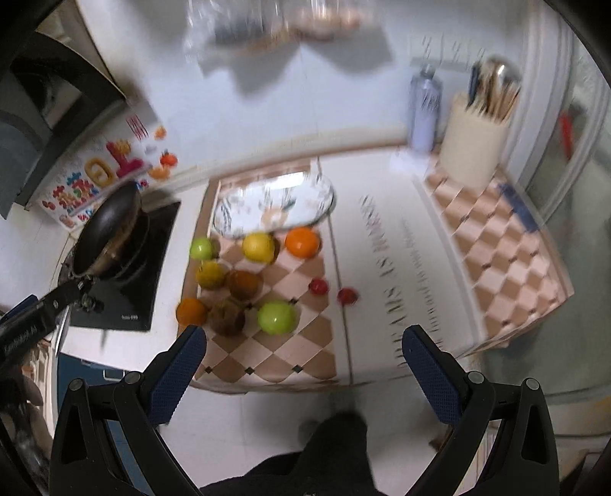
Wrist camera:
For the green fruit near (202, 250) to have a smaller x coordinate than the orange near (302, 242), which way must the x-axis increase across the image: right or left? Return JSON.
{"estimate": "right"}
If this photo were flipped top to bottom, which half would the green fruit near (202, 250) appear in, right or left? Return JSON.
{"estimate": "left"}
